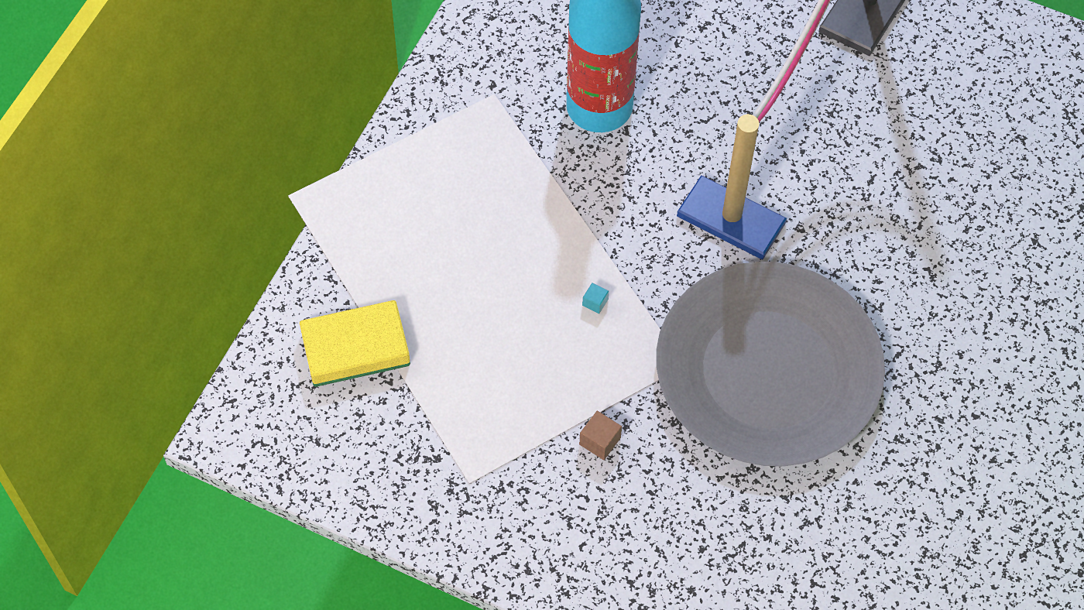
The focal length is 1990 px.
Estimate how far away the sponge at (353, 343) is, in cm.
209.1
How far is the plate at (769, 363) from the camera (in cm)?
207.8
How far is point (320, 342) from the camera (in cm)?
208.4
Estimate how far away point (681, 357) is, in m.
2.096
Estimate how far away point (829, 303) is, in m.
2.123
